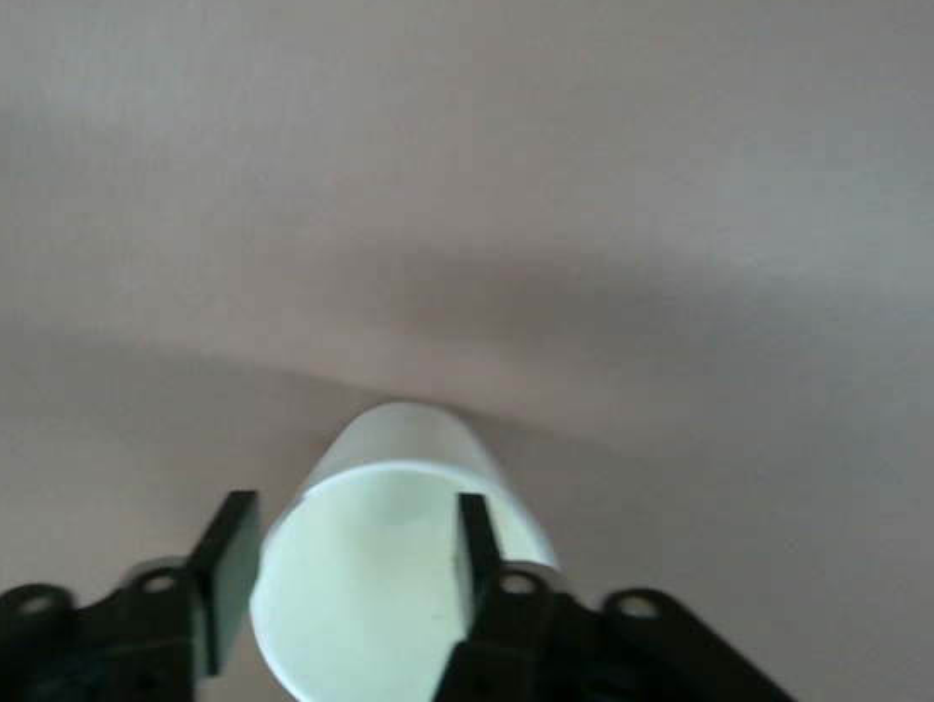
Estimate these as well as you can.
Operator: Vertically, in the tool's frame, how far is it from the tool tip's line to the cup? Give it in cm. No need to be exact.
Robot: About 4 centimetres down.
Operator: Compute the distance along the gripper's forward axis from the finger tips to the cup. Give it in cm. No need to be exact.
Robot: About 4 centimetres along the axis.
